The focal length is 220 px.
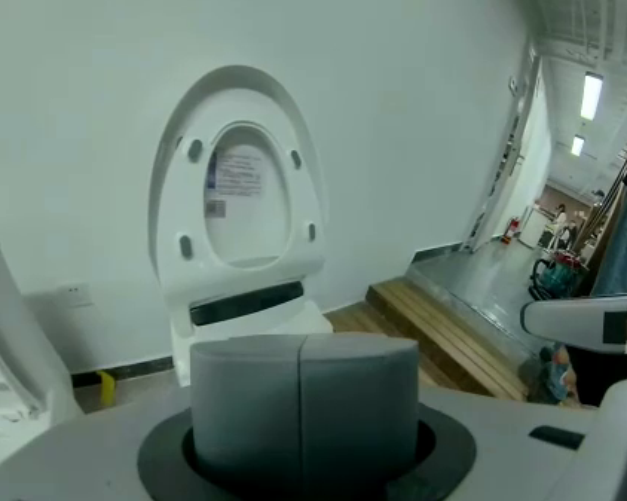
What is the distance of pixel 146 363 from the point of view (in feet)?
2.210

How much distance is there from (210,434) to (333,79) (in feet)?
2.572

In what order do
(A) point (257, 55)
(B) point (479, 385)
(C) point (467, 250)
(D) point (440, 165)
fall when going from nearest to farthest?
(A) point (257, 55) → (B) point (479, 385) → (D) point (440, 165) → (C) point (467, 250)

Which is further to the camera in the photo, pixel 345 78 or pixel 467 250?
pixel 467 250

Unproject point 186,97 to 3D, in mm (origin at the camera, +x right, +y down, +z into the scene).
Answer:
(-230, -286, 335)

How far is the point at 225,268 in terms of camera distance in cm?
42.7

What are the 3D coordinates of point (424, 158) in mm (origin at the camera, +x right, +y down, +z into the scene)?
(541, -453, 1002)

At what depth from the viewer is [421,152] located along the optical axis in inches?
38.23

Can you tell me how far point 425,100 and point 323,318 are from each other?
994 millimetres

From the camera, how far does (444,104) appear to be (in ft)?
2.981

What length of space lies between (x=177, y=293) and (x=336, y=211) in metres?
0.636

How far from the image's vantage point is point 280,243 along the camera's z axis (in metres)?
0.551

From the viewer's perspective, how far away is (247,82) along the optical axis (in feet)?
1.394

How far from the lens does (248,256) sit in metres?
0.537

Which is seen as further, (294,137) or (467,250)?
(467,250)

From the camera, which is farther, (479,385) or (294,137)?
(479,385)

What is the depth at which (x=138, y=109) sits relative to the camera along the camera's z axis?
36.3 cm

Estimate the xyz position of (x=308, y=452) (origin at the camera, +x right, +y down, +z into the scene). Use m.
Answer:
(-0.001, 0.056, 0.049)

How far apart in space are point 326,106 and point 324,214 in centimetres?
34.6

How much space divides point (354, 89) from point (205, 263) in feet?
2.254

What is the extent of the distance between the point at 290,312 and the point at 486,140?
178.6 centimetres

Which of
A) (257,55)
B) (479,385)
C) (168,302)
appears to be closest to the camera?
(168,302)

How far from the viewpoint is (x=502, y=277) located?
1654mm
